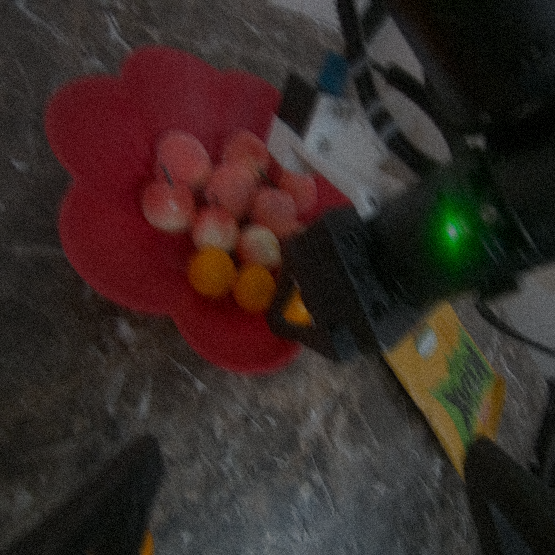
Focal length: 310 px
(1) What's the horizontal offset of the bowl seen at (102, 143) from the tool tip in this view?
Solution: Left 13.6 centimetres
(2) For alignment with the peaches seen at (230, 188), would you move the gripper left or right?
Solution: Left
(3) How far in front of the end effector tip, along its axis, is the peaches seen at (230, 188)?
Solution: 18.5 centimetres
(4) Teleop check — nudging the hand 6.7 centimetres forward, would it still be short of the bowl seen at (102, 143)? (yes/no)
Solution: Yes
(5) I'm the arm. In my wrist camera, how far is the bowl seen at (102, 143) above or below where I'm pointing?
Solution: Up 6.9 centimetres
